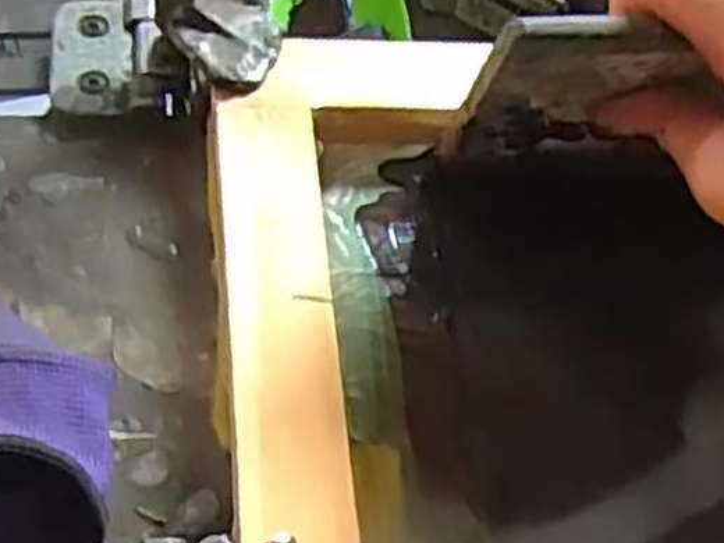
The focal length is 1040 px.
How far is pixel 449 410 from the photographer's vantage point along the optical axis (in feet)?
1.176

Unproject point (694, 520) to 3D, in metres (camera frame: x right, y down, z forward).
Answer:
(0.114, 0.086, 0.369)

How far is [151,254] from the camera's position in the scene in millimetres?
370

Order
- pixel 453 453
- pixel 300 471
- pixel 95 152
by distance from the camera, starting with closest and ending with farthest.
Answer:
pixel 300 471 < pixel 453 453 < pixel 95 152

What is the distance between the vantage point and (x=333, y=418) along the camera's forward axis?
0.319 metres

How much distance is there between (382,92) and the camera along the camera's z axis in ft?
1.298

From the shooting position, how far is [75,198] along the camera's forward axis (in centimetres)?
37.9

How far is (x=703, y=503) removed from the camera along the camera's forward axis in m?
0.371

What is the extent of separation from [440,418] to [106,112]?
0.170 metres

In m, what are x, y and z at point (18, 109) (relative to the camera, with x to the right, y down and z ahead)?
(-0.133, -0.063, 0.398)

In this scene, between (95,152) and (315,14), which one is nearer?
(95,152)

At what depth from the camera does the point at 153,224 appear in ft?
1.235

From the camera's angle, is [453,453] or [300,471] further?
[453,453]

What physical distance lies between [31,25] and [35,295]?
0.130 metres

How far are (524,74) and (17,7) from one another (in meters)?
0.223

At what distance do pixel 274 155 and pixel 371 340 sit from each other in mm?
74

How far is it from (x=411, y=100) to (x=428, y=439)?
128mm

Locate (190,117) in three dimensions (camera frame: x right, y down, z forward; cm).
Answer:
(-6.6, -5.9, 39.8)

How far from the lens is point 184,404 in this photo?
33.9 cm

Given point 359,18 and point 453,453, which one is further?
point 359,18

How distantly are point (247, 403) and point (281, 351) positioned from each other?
20 mm

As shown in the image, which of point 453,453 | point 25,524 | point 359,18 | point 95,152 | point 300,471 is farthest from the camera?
point 359,18

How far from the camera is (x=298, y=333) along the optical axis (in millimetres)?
331
